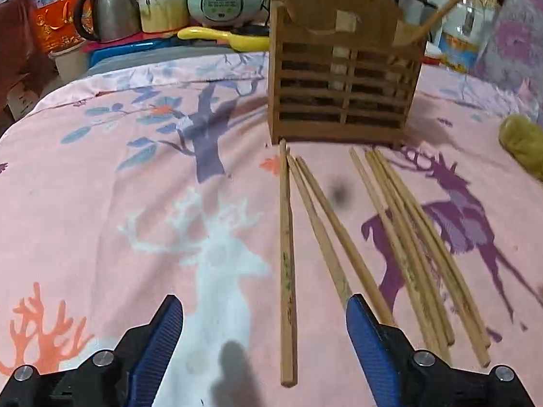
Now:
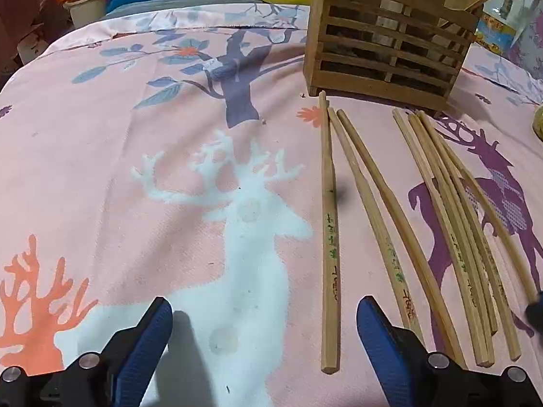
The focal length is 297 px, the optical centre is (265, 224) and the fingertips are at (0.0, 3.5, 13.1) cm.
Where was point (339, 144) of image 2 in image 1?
[296, 189]
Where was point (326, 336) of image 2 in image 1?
[284, 356]
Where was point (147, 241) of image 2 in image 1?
[133, 285]
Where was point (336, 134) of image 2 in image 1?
[294, 179]
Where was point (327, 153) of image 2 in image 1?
[285, 198]
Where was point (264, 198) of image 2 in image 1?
[229, 244]
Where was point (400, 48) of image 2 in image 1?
[352, 90]
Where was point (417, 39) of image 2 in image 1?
[367, 79]
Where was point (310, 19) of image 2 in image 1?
[269, 72]
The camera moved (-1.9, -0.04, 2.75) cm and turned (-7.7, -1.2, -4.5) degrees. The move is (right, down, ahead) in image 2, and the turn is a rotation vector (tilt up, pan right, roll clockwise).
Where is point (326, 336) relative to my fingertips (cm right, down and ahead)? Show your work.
In image 1: (284, 356)
Lens distortion: too large to triangulate
Estimated depth ≈ 12.2 cm
Right of the camera ≈ 2.7 cm
Down from the camera ≈ 4.9 cm
Offset = (right, down, depth) - fingertips = (2.7, 4.9, 12.2) - (0.0, 3.5, 13.1) = (2.7, 1.4, -0.9) cm
Would closing now pinch that exact spot? maybe
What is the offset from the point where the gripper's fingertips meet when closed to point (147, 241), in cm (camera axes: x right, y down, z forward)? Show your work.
In image 1: (133, 285)
Lens distortion: too large to triangulate
Estimated depth ≈ 14.1 cm
Right of the camera ≈ -5.9 cm
Down from the camera ≈ 0.9 cm
Offset = (right, down, depth) - fingertips = (-5.9, 0.9, 14.1) - (0.0, 3.5, 13.1) = (-5.9, -2.6, 1.0) cm
Would closing now pinch that exact spot? no
